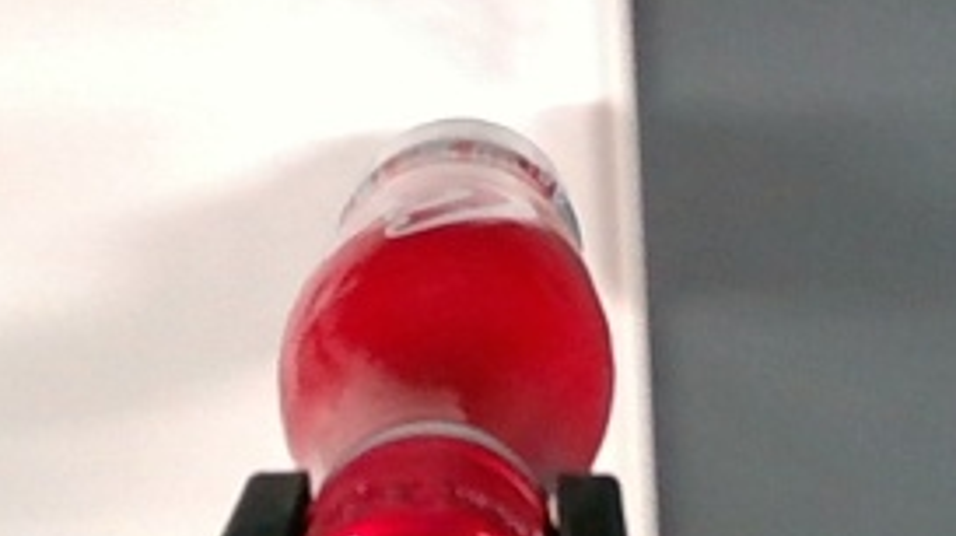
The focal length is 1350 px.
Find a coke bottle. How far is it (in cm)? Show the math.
Pixel: (449, 373)
Opposite edges: (288, 434), (600, 434)
Size in pixels = 600 - 288 = 312 px
Real size ~ 4.2 cm
Distance from the camera = focal length * real size / size in pixels = 1350 * 4.2 / 312 = 18.2 cm
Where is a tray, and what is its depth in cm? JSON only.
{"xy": [36, 57], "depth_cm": 35.6}
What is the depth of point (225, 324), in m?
0.363
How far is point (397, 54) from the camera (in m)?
0.353
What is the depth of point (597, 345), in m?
0.186
